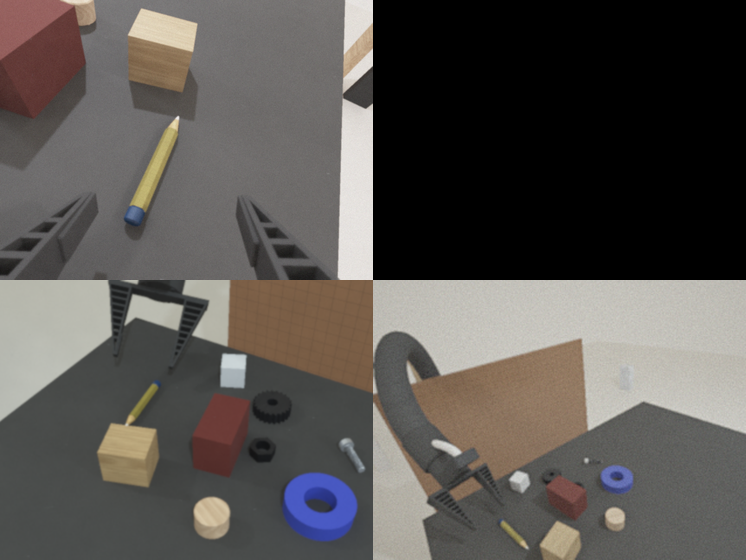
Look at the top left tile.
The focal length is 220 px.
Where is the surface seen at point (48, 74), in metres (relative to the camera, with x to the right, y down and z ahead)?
(-0.100, -0.047, 0.159)

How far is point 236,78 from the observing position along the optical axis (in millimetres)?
235

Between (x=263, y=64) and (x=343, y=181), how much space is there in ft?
4.839

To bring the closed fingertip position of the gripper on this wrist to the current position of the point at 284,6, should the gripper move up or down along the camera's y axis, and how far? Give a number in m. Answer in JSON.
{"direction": "up", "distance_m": 0.262}

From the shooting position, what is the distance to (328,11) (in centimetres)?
40.7

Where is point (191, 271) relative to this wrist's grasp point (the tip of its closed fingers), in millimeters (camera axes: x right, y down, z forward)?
(12, 45, 21)

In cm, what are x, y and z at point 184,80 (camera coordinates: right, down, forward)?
(-0.2, -5.3, 19.4)

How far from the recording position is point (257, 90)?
9.12 inches

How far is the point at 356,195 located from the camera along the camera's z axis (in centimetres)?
133.8

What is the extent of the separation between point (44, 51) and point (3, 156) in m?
0.074

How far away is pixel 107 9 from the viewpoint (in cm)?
25.9

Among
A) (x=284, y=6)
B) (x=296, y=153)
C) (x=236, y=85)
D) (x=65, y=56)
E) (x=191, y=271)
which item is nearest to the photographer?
(x=191, y=271)

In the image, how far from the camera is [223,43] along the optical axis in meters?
0.271

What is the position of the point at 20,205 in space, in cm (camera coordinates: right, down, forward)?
(-9.6, 3.8, 12.6)

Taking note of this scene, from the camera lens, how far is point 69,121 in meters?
0.163

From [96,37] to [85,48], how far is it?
2.1cm

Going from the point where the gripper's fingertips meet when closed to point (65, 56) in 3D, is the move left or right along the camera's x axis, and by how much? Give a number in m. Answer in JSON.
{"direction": "left", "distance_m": 0.085}

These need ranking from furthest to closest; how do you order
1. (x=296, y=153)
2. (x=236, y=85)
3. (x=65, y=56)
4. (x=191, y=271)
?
(x=236, y=85) > (x=296, y=153) > (x=65, y=56) > (x=191, y=271)

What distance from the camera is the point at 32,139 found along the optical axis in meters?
0.150

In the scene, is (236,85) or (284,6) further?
(284,6)

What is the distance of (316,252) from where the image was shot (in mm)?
147

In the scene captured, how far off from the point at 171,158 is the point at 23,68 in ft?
0.361

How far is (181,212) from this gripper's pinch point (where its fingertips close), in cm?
4.3

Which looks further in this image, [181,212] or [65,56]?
[65,56]

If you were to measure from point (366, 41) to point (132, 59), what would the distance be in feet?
6.524

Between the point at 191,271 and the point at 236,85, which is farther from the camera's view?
the point at 236,85

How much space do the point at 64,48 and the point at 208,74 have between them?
0.432 ft
